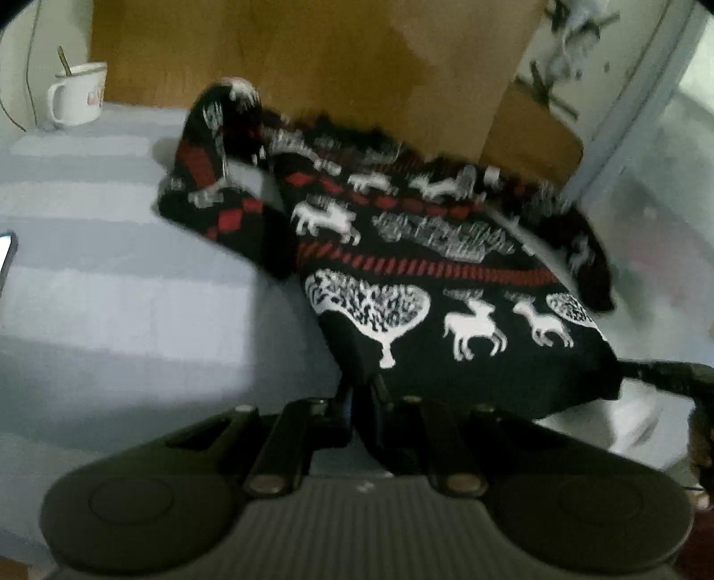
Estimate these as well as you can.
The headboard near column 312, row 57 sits 43.6 centimetres from the camera.
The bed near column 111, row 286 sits 17.5 centimetres from the camera.
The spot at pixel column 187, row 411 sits 15.0 centimetres from the camera.
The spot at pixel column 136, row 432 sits 13.0 centimetres from the camera.
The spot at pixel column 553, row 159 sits 68.7 centimetres from the camera.
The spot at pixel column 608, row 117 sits 60.9 centimetres from the camera.
